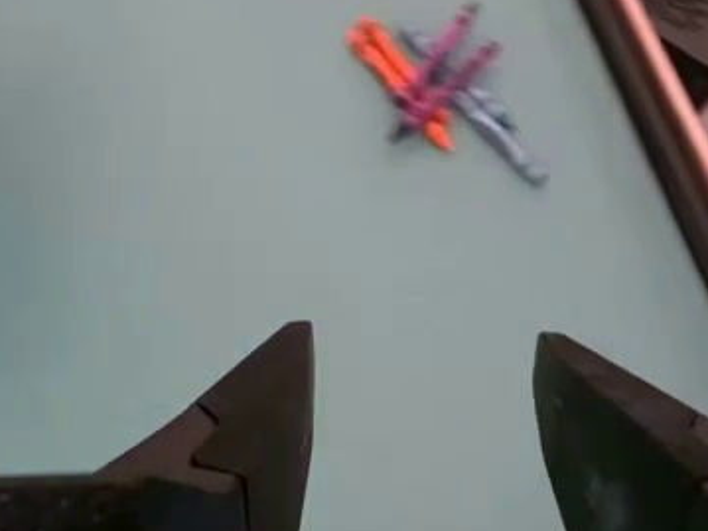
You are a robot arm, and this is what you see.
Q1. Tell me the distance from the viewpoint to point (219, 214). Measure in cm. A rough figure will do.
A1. About 33 centimeters.

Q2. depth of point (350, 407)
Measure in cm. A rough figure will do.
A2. It's about 29 centimeters away.

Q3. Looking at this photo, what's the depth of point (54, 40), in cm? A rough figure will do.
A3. Maybe 36 centimeters.

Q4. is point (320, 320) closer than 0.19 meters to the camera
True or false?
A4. false

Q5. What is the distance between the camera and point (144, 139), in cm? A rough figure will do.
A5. Depth: 34 centimeters.

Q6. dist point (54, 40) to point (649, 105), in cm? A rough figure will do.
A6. Best guess: 34 centimeters.

